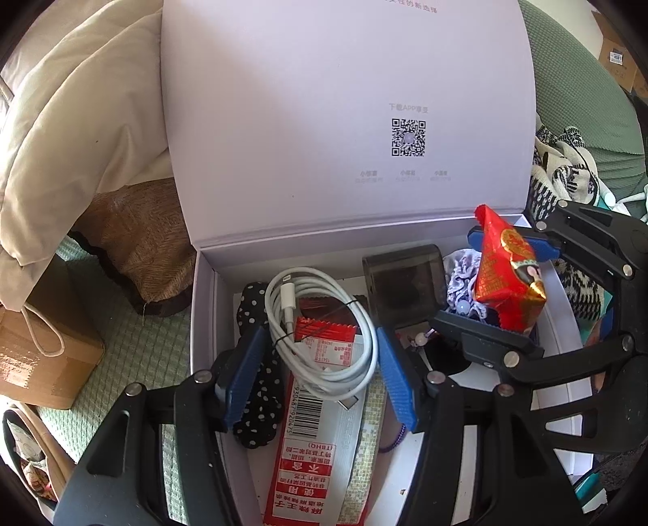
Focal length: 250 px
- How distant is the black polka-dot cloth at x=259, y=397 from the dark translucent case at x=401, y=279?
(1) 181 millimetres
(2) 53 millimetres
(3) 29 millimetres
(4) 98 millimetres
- (4) 98 millimetres
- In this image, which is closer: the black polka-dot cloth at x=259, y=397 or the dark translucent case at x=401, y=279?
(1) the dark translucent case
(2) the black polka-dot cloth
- (2) the black polka-dot cloth
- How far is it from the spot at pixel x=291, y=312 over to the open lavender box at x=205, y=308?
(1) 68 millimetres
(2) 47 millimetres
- (2) 47 millimetres
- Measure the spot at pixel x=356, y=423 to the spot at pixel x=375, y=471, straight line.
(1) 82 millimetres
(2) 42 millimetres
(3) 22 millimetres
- (2) 42 millimetres
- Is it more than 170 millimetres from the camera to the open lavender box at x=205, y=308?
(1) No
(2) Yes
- (1) No
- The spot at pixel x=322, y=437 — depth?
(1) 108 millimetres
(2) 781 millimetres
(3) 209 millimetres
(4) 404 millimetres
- (1) 108 millimetres
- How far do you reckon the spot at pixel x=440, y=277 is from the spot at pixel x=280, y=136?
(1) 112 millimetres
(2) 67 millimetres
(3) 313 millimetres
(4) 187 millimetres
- (1) 112 millimetres
